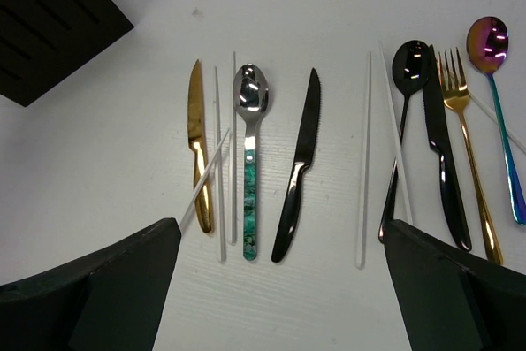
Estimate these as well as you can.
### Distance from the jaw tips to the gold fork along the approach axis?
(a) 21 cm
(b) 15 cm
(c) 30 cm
a

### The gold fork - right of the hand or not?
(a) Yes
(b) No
a

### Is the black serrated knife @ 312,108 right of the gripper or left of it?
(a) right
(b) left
a

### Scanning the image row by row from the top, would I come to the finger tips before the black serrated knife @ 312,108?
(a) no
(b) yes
a

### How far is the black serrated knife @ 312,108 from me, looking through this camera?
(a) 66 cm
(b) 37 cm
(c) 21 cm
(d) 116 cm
b

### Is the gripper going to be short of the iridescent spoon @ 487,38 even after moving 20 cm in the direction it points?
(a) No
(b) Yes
b

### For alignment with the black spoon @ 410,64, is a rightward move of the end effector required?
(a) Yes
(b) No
a

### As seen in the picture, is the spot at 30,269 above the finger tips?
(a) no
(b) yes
a

